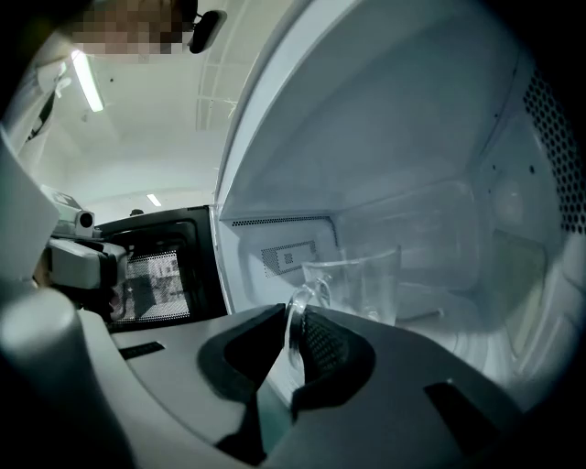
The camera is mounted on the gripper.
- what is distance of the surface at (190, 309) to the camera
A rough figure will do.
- Close to 17 centimeters.
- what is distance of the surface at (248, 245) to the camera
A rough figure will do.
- Close to 22 centimeters.
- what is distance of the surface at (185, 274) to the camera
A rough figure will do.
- Close to 18 centimeters.
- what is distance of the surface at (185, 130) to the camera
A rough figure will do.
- Close to 183 centimeters.
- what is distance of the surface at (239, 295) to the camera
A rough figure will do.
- Close to 20 centimeters.
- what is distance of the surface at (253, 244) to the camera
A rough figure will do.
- Close to 23 centimeters.
